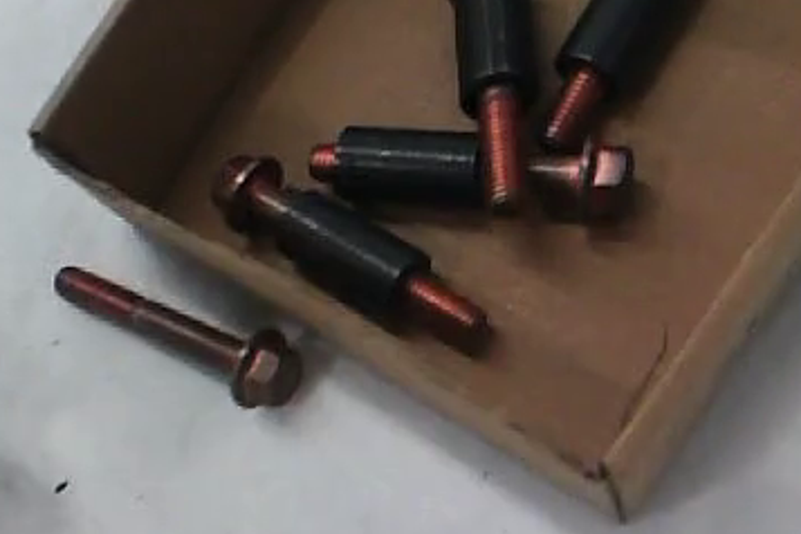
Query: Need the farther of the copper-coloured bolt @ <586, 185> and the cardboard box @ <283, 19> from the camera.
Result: The more distant is the cardboard box.
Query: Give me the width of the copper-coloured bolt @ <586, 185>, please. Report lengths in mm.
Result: Looks like 20 millimetres.
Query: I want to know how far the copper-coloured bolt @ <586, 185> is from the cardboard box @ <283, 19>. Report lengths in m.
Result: Around 0.096 metres, point to point.
